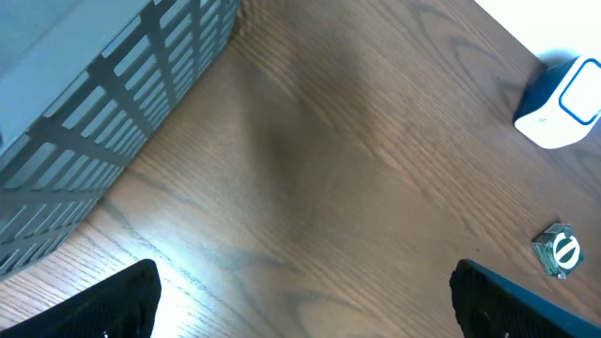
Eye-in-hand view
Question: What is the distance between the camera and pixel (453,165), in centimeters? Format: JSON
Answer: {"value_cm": 46.1}

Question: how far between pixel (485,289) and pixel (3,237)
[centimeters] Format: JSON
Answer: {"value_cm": 24.8}

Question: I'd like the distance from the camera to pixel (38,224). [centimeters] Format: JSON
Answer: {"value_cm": 21.4}

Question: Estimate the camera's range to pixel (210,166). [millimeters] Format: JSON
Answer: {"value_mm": 371}

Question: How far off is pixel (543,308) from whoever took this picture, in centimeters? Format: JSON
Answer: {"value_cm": 6.4}

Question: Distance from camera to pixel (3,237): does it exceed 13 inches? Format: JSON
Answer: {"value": false}

